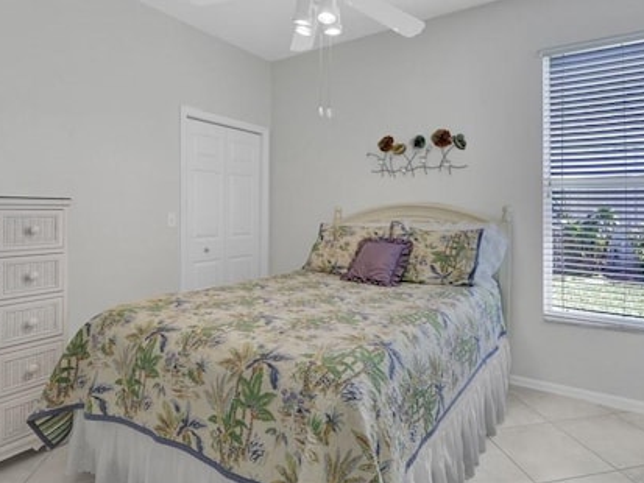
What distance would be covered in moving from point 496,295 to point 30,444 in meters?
2.68

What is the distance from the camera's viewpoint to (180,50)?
344cm

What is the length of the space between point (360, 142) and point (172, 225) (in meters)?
1.65

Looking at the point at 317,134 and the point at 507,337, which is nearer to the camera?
the point at 507,337

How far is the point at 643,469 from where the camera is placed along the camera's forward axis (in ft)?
6.88

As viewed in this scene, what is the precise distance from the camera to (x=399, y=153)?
349cm

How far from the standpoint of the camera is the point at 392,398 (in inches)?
57.3

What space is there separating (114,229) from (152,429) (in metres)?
1.70

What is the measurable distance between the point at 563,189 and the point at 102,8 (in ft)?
10.7

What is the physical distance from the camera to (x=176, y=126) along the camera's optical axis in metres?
3.47

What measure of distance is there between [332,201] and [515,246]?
159 cm

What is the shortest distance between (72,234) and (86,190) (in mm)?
288

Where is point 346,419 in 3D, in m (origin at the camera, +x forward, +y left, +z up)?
(1.29, -0.07, -0.49)

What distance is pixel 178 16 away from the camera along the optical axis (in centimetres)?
337

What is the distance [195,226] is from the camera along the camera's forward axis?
3.74 meters

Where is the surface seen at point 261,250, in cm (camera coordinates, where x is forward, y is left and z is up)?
(439, 57, -7)

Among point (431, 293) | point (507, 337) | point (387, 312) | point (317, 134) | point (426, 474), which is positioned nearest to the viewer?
point (426, 474)

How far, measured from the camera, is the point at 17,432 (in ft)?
7.63

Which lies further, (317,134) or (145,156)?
(317,134)

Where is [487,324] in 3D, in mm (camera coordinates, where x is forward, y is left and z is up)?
(2541, -951, -469)

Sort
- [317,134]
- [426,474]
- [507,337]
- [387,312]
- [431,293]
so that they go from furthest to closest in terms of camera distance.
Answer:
[317,134]
[507,337]
[431,293]
[387,312]
[426,474]

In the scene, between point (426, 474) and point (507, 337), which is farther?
point (507, 337)

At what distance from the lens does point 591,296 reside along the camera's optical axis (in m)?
2.81
